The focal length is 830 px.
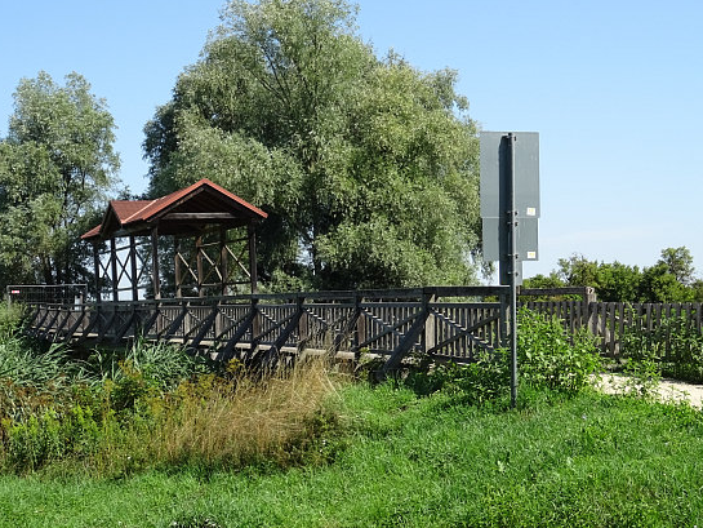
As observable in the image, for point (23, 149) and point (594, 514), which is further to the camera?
point (23, 149)

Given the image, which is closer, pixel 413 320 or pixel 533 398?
pixel 533 398

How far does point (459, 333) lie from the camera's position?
1188 centimetres

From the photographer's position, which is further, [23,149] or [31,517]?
[23,149]

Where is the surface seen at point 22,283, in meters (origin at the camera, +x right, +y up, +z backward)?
(-18.25, -1.07, -45.45)

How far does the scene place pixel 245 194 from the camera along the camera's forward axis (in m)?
31.1

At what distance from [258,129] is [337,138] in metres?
3.76

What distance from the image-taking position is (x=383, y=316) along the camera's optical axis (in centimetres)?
1345

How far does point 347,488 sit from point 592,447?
2.36 m

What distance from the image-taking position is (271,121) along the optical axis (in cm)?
3437

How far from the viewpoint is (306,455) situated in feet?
30.3

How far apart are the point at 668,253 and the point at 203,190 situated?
817 inches

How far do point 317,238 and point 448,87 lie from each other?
12692mm

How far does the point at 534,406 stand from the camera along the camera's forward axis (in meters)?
9.11

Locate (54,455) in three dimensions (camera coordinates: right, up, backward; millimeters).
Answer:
(-4005, -2577, -11037)

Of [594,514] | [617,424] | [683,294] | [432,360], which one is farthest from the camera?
[683,294]

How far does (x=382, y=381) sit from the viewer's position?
12449 millimetres

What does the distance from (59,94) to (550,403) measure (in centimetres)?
4393

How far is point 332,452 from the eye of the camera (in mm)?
9250

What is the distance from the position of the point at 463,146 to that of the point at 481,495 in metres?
28.4

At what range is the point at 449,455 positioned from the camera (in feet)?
26.8

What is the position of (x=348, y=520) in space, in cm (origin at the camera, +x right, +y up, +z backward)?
(-2, -225, -720)

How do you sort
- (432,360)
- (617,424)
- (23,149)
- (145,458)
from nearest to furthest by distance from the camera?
(617,424) < (145,458) < (432,360) < (23,149)
